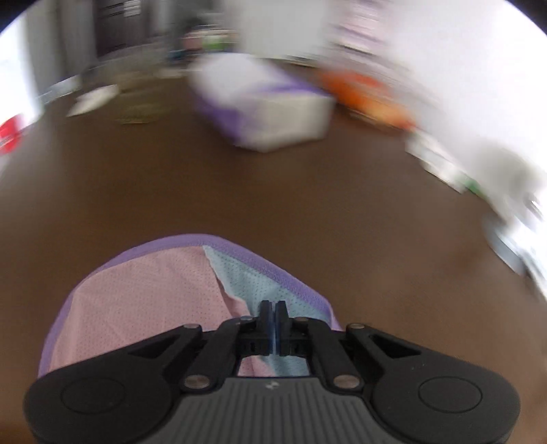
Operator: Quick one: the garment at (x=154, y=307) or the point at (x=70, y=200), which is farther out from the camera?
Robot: The point at (x=70, y=200).
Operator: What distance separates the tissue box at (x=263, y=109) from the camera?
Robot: ~21.8 cm.
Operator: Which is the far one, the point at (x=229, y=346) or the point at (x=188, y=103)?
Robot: The point at (x=188, y=103).
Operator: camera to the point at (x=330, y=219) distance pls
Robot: ~23.1 cm.
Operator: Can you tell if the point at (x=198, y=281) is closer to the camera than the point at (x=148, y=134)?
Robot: Yes.
